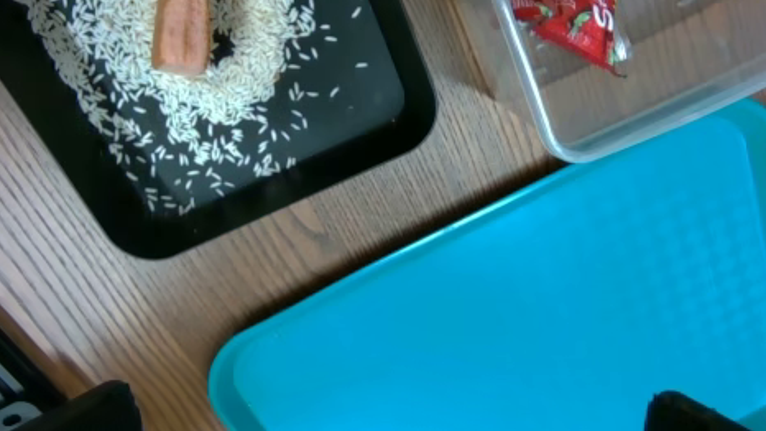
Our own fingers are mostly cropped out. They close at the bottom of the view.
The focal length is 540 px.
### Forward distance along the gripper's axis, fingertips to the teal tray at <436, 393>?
22.5 centimeters

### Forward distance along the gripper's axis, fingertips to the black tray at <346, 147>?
23.2 centimeters

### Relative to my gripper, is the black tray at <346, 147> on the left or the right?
left

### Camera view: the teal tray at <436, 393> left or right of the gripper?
right

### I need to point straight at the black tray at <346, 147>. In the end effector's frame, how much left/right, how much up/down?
left 2.8 centimeters / down 2.7 centimeters

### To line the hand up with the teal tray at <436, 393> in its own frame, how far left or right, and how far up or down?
right 3.1 centimeters / down 21.2 centimeters

